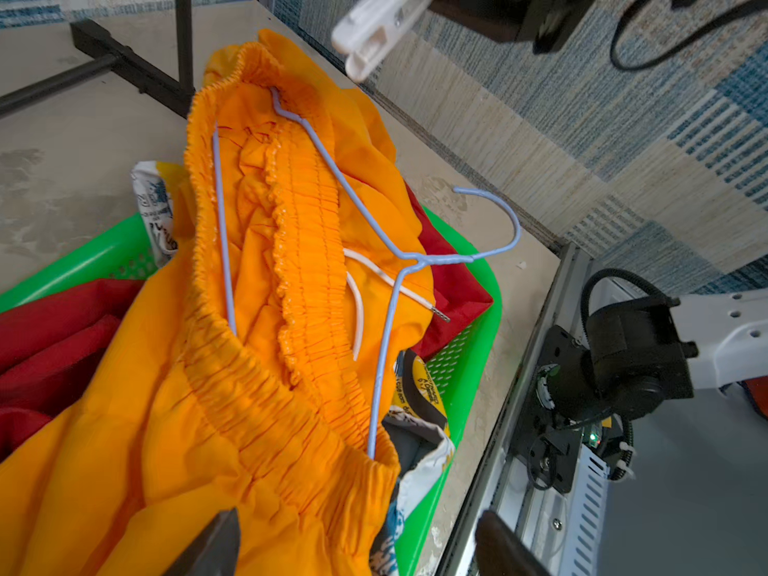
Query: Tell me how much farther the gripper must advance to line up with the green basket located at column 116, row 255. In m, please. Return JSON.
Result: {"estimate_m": 0.160}
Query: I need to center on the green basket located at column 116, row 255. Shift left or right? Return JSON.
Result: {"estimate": "left"}
